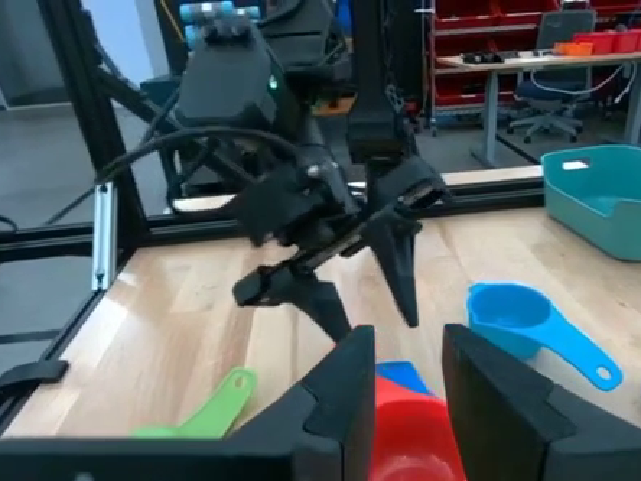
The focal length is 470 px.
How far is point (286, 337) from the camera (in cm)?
44.1
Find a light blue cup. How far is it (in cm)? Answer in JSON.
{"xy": [514, 317], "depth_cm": 41.0}
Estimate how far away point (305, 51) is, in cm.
34.9
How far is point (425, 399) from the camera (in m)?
0.270
